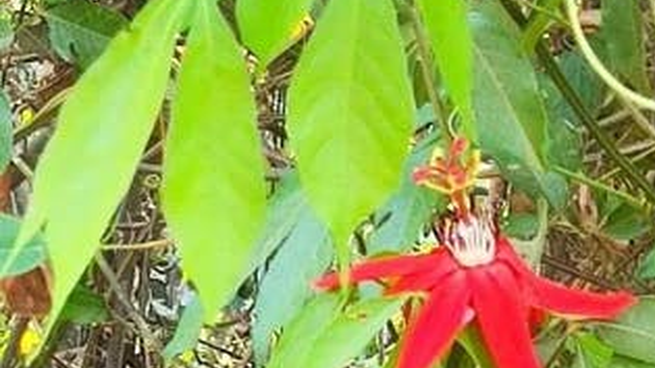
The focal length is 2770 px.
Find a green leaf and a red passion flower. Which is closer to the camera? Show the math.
Green leaf: at (96, 148), depth ~ 70.6 cm
Red passion flower: at (477, 298), depth ~ 82.0 cm
Compare the depths: 70.6 < 82.0
Closer: green leaf
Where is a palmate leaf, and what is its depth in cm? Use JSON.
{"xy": [213, 163], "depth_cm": 72.7}
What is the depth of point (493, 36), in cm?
94.3
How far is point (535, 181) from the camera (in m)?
0.956
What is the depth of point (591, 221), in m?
1.164
